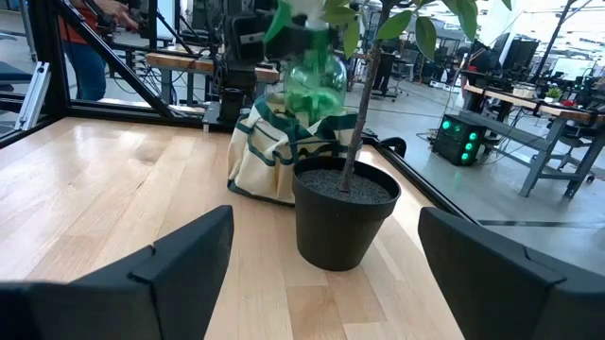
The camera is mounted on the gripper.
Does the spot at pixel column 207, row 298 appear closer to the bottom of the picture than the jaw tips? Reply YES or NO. YES.
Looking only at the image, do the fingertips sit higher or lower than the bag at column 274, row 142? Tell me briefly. In the image, the fingertips appear lower than the bag at column 274, row 142.
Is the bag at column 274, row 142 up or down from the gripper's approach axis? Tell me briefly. Move down.
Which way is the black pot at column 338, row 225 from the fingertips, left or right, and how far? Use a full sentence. The side offset from the fingertips to the black pot at column 338, row 225 works out to 2.6 cm to the right.
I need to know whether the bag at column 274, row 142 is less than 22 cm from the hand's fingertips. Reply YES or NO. NO
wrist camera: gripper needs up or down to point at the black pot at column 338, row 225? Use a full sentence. From the wrist cam's viewpoint, getting the tool on the black pot at column 338, row 225 means going down.
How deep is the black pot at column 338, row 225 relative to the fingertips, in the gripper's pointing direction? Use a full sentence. The forward distance from the fingertips along the tool axis to the black pot at column 338, row 225 is 16.9 cm.
